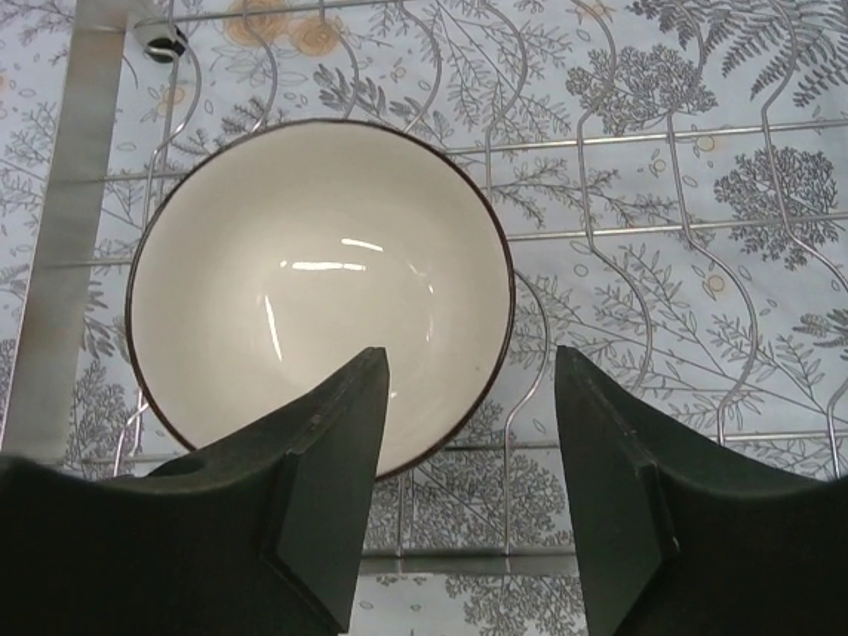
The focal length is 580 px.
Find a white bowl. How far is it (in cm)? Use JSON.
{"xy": [320, 242], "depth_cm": 19.7}
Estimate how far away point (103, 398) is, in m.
0.284
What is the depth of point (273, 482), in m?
0.070
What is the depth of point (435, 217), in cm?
19.0
